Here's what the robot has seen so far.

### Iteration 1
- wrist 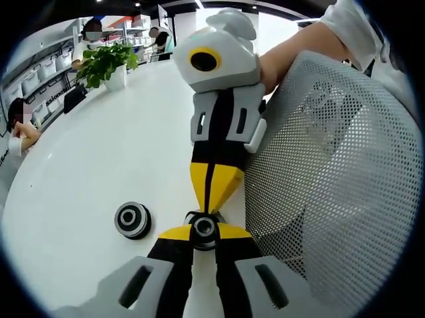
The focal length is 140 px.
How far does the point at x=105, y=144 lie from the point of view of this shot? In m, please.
0.244 m.
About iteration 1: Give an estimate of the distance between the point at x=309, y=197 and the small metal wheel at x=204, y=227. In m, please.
0.110 m.

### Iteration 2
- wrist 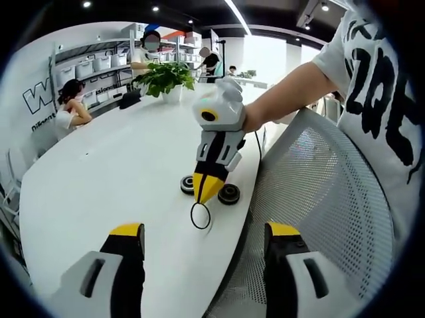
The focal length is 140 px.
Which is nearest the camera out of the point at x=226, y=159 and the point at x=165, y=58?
The point at x=226, y=159.
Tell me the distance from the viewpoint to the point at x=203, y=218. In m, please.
0.237 m.
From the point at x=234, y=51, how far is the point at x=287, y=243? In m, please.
5.302 m.
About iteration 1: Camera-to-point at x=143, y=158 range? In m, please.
0.211 m.

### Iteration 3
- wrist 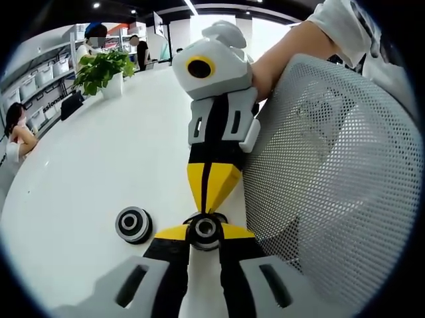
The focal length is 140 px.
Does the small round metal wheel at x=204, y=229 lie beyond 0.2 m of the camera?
No.

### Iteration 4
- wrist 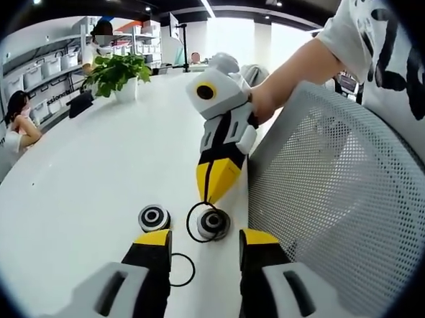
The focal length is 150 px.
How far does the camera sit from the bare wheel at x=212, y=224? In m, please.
0.174 m.
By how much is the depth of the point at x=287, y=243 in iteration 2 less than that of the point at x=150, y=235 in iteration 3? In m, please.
0.062 m.
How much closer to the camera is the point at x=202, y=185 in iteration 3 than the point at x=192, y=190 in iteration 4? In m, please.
0.110 m.

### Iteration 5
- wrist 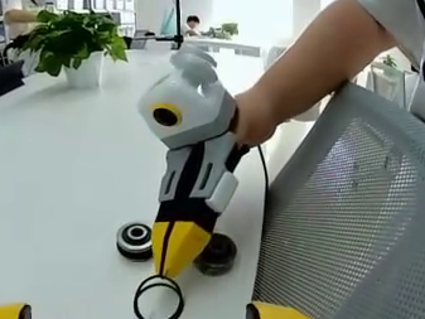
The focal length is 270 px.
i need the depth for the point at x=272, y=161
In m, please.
0.472 m.
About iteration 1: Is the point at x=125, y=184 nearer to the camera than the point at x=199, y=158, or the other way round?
The point at x=199, y=158.
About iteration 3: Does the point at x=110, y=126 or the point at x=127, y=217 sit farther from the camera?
The point at x=110, y=126.
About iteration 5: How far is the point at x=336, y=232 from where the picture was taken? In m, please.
0.234 m.
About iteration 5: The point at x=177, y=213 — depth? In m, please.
0.223 m.
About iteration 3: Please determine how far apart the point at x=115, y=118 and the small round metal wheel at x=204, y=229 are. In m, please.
0.422 m.
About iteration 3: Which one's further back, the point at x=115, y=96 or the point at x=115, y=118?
The point at x=115, y=96.
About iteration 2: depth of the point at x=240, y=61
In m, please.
3.779 m.
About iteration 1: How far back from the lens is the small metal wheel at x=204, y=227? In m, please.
0.127 m.
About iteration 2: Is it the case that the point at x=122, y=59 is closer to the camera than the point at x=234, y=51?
Yes.
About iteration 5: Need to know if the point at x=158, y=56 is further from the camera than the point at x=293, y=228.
Yes.
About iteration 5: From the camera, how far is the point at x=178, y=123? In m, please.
0.236 m.
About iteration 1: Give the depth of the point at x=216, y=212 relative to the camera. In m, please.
0.138 m.
